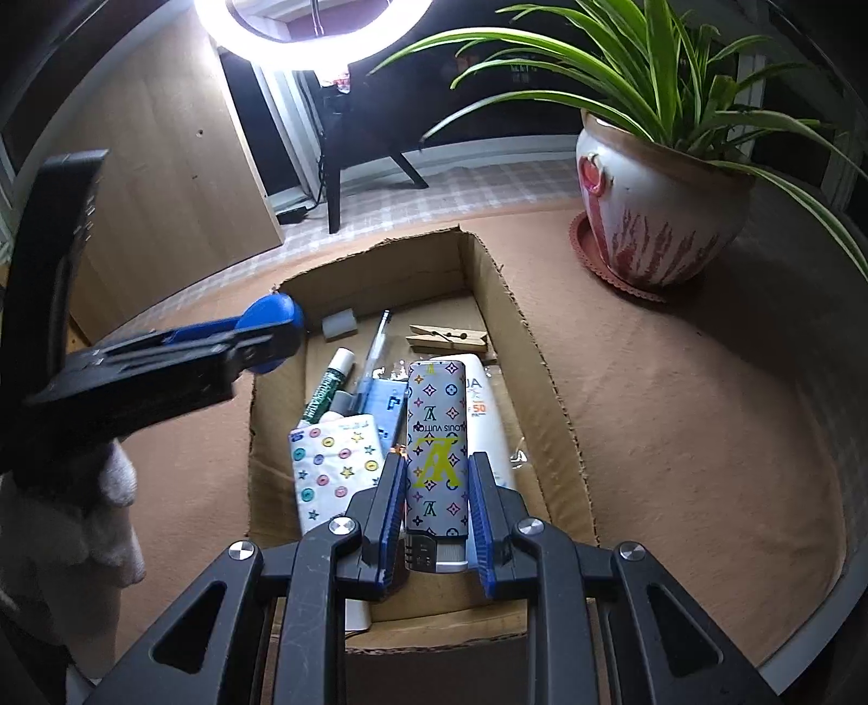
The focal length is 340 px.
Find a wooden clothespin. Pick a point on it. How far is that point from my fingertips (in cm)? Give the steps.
Where the fingertips would meet: pixel (438, 467), depth ≈ 12.9 cm
Wooden clothespin: pixel (453, 339), depth ≈ 24.6 cm
Forward = object depth - fingertip depth = 24.6 - 12.9 = 11.7 cm
Right of the fingertips ≈ 1.2 cm
Down from the fingertips ≈ -6.3 cm
Straight-line distance = sqrt(forward^2 + right^2 + down^2) = sqrt(11.7^2 + 1.2^2 + (-6.3)^2) = 13.3 cm
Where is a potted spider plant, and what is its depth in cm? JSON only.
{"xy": [667, 179], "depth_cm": 15.3}
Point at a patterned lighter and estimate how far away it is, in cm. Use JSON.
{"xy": [435, 522], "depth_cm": 11.0}
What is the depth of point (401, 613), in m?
0.167
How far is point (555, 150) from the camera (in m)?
0.449
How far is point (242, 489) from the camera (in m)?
0.230
